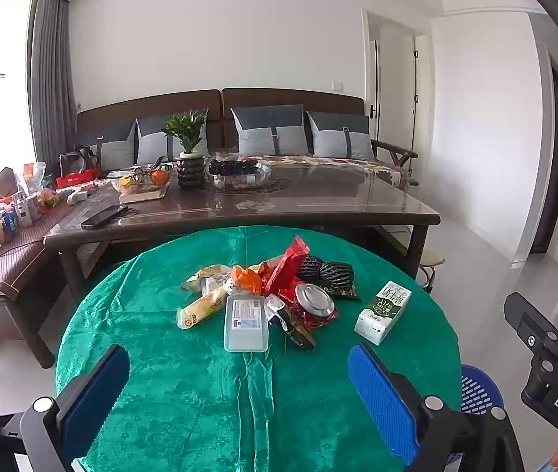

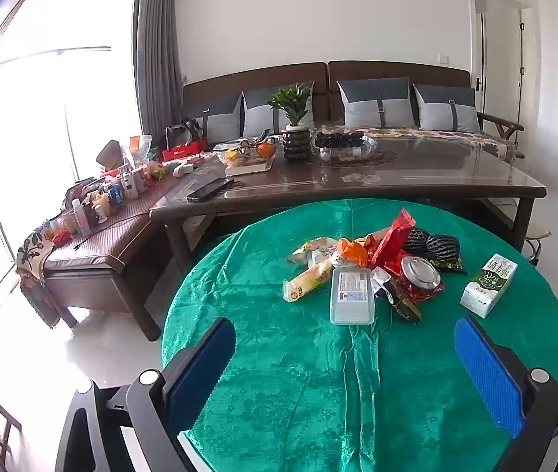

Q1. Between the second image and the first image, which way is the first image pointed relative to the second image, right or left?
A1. right

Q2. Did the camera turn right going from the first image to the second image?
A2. no

